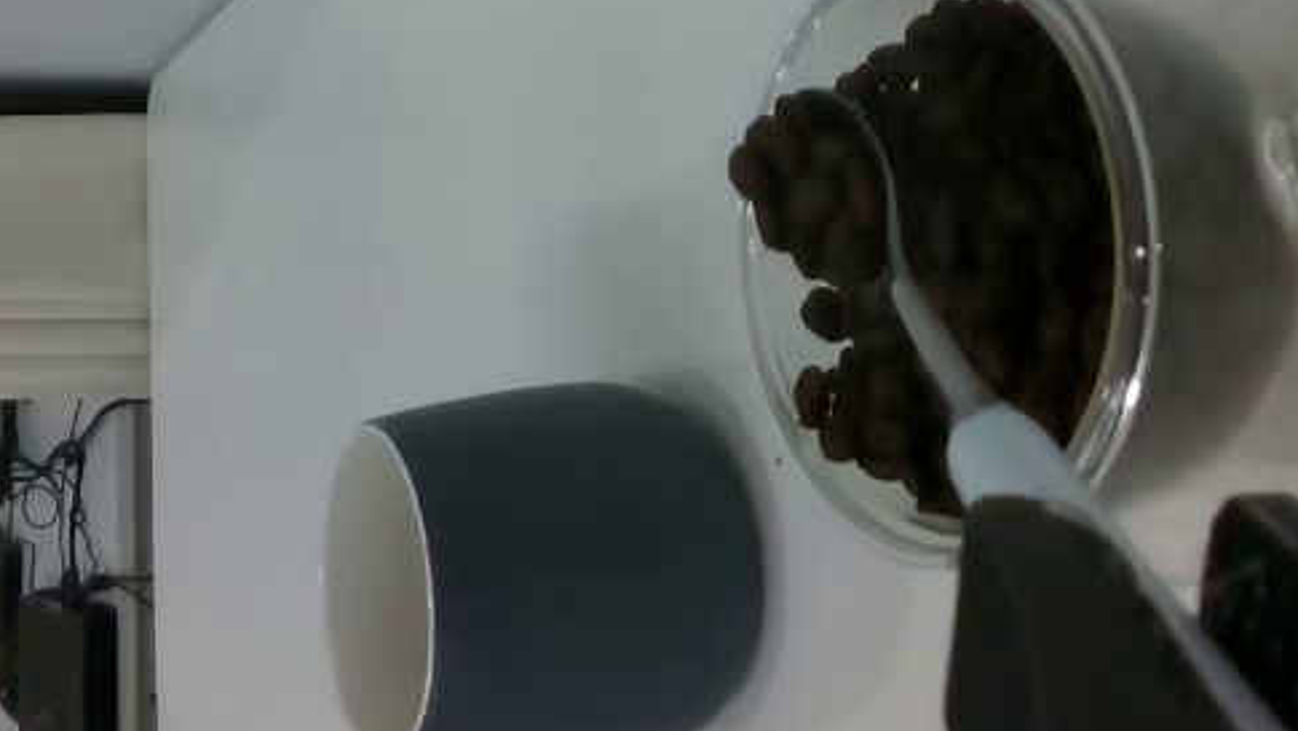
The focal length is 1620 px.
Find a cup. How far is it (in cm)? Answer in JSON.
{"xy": [544, 552], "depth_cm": 36.5}
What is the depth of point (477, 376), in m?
0.546
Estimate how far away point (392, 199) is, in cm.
62.1
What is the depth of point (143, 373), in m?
1.002
